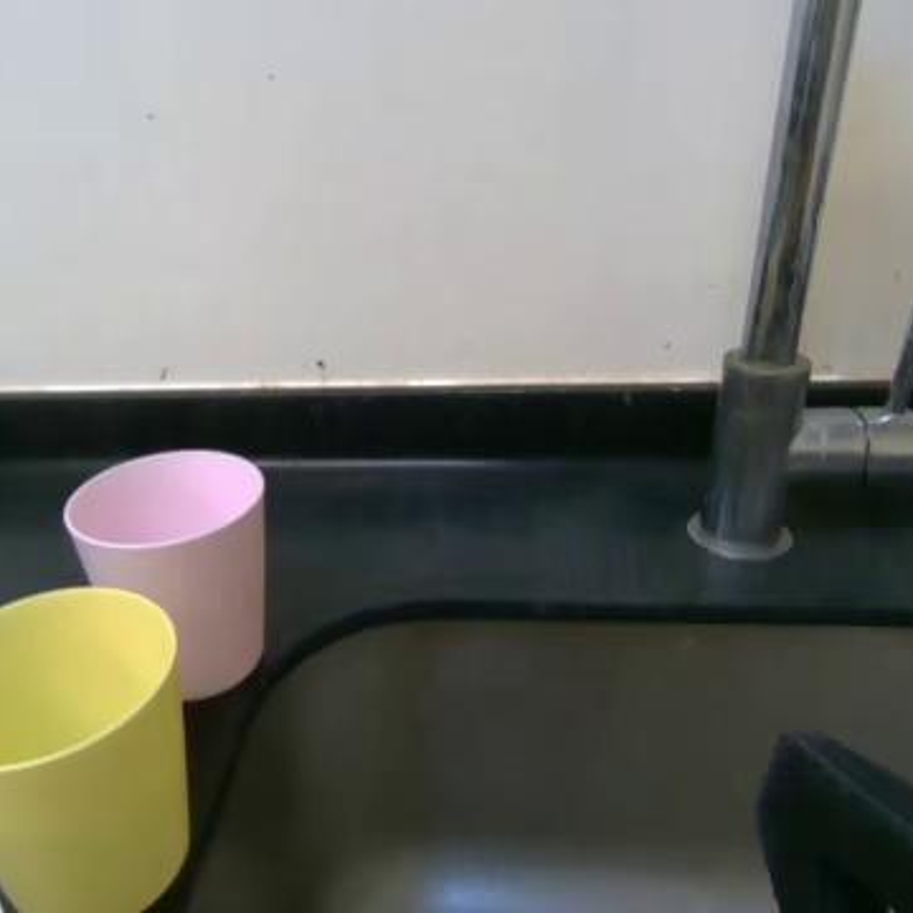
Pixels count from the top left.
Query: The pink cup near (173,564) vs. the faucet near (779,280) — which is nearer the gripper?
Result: The pink cup.
